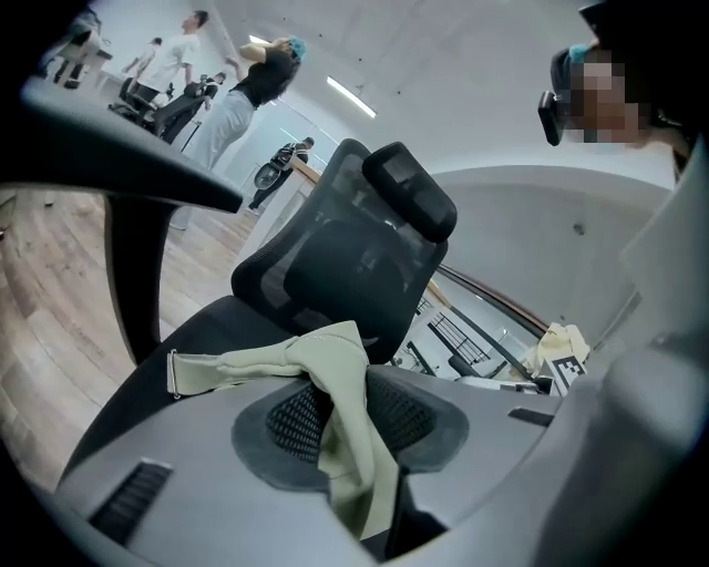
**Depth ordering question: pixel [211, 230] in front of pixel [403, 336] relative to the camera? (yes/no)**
no

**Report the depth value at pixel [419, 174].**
445 mm

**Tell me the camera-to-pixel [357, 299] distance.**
425 mm

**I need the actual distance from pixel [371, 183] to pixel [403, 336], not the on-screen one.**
460 mm

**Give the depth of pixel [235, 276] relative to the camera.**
317 mm

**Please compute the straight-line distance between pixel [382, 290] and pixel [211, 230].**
1587 mm

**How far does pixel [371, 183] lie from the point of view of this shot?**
438 mm

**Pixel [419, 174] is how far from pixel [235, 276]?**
578 mm

